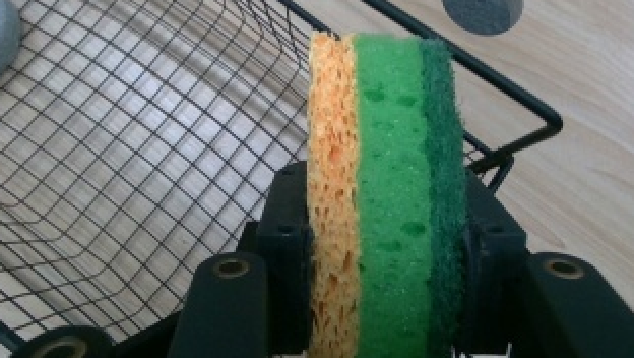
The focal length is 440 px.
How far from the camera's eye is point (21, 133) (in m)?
0.23

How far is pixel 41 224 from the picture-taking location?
0.22m

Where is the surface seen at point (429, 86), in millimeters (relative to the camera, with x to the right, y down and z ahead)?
(21, -17, 81)

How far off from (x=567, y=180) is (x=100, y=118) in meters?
0.25

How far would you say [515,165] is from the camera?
9.19 inches

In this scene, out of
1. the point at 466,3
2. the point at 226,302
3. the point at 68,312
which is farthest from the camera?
the point at 466,3

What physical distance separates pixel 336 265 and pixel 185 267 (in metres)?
0.16

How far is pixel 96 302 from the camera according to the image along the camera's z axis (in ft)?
0.69

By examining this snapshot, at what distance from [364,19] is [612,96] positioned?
0.15m

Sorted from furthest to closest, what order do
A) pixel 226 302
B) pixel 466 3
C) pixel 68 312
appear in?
pixel 466 3
pixel 68 312
pixel 226 302

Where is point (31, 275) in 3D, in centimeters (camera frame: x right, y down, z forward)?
(-13.4, 4.6, 21.3)

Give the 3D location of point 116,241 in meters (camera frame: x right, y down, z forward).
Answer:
(-0.097, 0.030, 0.218)

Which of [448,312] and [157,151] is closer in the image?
[448,312]

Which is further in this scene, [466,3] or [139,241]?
[466,3]

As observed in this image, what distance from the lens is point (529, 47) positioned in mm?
247

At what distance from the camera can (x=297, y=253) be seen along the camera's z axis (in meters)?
0.08

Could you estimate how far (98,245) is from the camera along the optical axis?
218 mm

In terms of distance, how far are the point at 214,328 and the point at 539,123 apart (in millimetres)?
231

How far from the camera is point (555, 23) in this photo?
25.1cm

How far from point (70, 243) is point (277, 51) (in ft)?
0.47

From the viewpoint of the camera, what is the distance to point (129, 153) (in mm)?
228

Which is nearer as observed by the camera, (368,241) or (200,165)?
(368,241)
